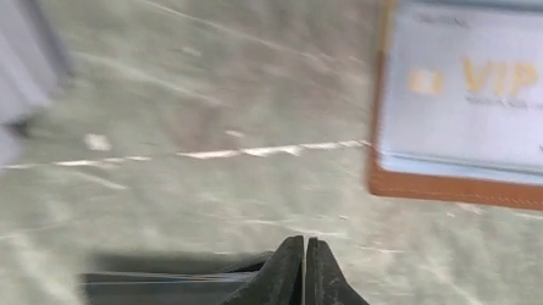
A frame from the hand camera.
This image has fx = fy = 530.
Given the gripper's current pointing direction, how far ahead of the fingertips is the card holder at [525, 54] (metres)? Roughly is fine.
Still 0.07 m.
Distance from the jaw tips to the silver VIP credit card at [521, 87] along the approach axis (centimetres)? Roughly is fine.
Looks like 7 cm.
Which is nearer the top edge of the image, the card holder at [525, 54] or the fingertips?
The card holder at [525, 54] is closer to the top edge than the fingertips.
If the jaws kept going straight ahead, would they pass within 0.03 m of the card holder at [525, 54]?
No.
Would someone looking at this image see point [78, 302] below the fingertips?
Yes.
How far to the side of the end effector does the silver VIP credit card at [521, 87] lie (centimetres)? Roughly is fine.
8 cm to the right to line up with the silver VIP credit card at [521, 87].
